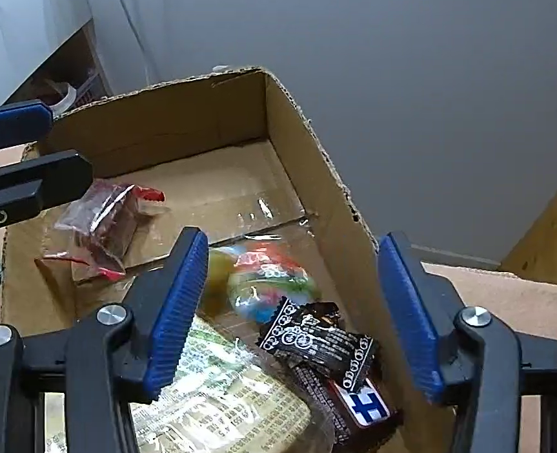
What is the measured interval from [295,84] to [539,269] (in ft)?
1.90

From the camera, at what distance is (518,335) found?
7.7 cm

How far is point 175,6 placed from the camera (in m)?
0.57

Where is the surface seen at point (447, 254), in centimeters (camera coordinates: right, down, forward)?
(40.6, 8.1, 90.7)

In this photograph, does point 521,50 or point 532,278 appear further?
point 532,278

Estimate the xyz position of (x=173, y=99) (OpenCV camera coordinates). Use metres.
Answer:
(-0.068, -0.079, 0.239)

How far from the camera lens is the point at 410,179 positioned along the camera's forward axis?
733 millimetres

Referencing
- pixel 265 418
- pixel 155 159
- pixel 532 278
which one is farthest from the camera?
pixel 532 278

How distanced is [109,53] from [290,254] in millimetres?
705

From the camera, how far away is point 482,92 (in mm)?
523

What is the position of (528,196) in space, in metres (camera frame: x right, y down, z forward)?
(0.489, -0.034, 0.671)

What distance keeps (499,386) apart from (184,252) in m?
0.08

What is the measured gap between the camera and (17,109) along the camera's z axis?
138mm

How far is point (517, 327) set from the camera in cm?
20.2

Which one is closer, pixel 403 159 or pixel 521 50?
pixel 521 50

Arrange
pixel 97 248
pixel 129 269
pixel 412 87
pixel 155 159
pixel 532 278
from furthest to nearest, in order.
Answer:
pixel 532 278 → pixel 412 87 → pixel 155 159 → pixel 129 269 → pixel 97 248

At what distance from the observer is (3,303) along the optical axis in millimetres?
158

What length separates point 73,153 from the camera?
0.407 feet

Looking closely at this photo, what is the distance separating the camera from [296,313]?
18.9cm

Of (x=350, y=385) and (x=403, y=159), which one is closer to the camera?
(x=350, y=385)

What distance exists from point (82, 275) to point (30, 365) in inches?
6.85

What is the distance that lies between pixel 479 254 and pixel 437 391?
92.2 cm

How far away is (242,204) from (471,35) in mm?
425
